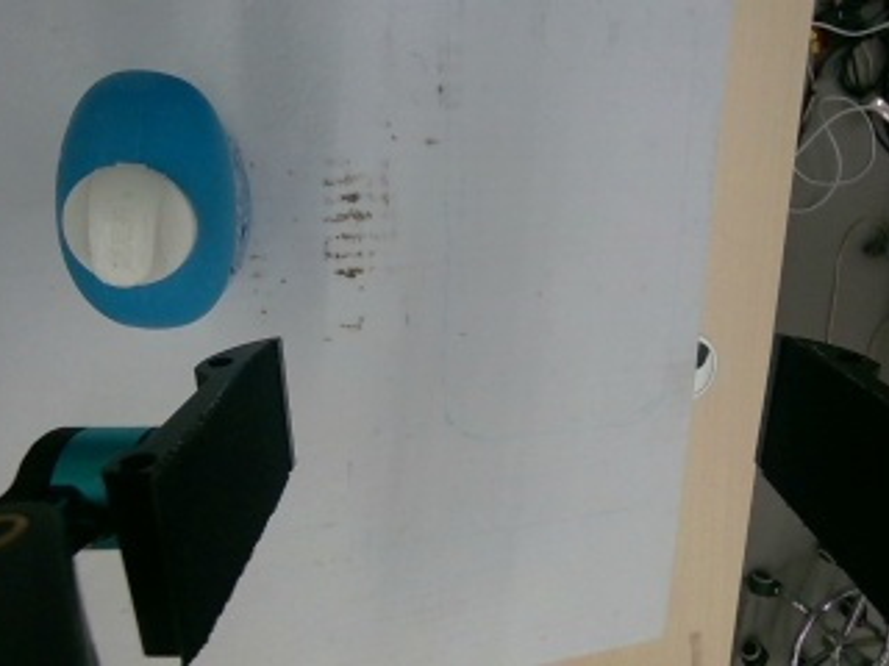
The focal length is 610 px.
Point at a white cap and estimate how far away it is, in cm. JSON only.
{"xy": [129, 215], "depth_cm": 15.9}
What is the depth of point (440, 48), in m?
0.365
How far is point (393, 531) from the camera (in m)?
0.418
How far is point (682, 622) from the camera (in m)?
0.547
